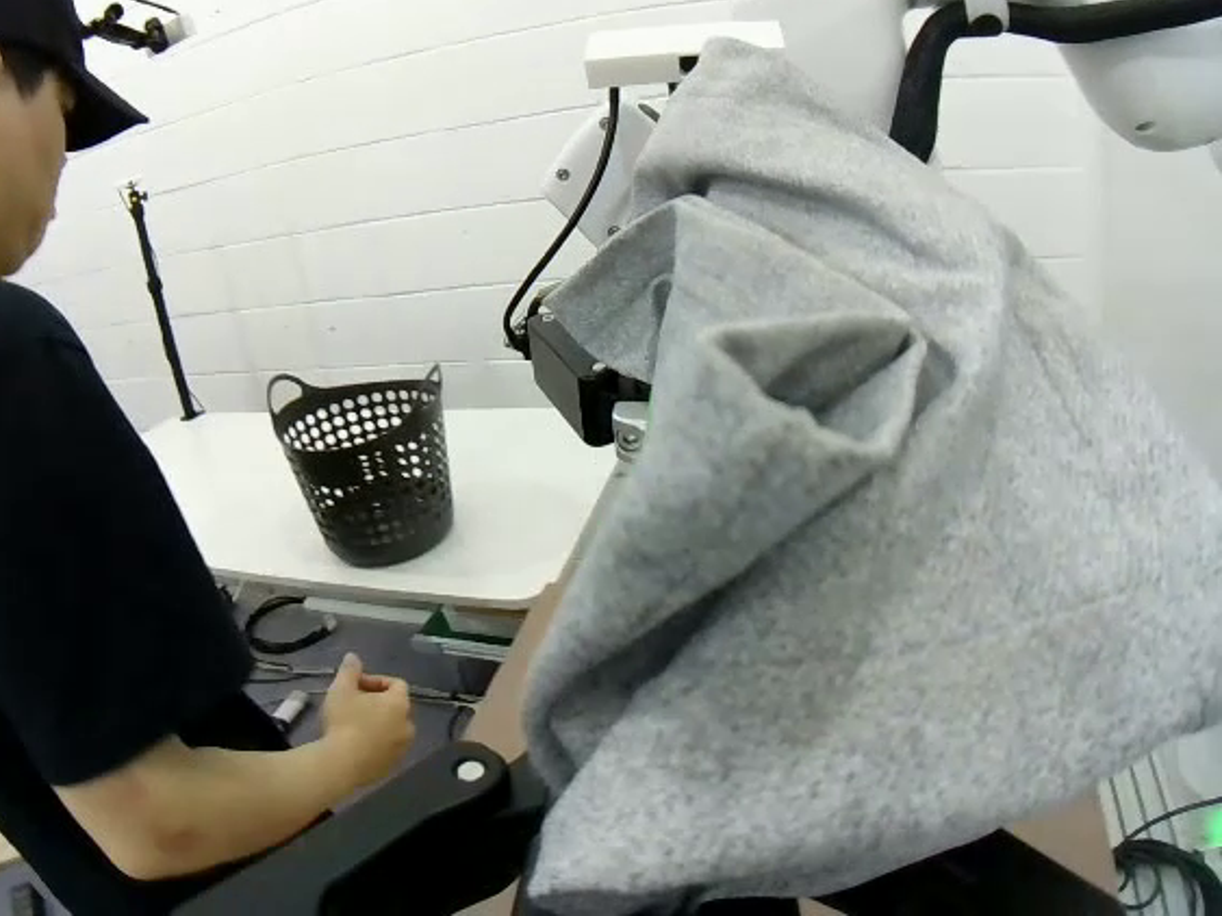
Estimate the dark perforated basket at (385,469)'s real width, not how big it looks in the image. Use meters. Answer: 0.200 meters
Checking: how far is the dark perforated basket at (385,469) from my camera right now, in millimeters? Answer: 975 millimeters
